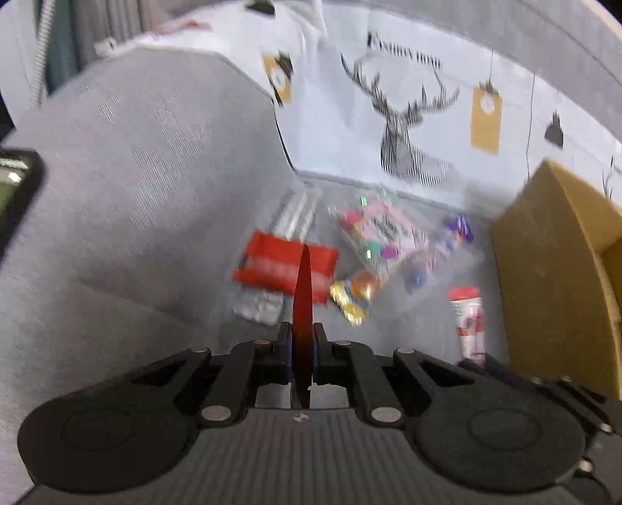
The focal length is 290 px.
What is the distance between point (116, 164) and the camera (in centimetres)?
11.6

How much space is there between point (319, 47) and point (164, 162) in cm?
35.5

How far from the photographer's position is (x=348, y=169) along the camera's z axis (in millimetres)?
347

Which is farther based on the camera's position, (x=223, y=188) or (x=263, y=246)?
(x=263, y=246)

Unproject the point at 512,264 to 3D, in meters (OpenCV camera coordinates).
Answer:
(0.245, 0.006, 0.275)

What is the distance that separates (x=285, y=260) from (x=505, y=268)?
261mm

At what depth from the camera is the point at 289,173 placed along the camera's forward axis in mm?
322

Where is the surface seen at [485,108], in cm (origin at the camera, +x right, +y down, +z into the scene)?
(29.8, -24.8, 35.7)

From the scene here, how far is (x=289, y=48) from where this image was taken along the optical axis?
281 mm

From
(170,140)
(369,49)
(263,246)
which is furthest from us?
(369,49)

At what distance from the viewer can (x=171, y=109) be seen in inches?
5.86

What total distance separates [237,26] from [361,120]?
214mm

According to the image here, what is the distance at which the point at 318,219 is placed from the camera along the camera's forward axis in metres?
0.305

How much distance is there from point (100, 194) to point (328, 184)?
0.865 feet

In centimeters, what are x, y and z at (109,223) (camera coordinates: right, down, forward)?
(-8.7, -1.6, 10.7)

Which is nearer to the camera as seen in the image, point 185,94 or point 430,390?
point 430,390

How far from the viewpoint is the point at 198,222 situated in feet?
0.526

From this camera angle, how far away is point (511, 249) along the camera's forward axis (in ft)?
0.921

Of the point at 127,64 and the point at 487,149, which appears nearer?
the point at 127,64

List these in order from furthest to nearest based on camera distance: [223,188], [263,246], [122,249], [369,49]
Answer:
[369,49], [263,246], [223,188], [122,249]

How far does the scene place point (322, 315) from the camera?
0.249m

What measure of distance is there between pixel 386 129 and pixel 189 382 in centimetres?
39.5

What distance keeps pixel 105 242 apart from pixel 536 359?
34.3cm
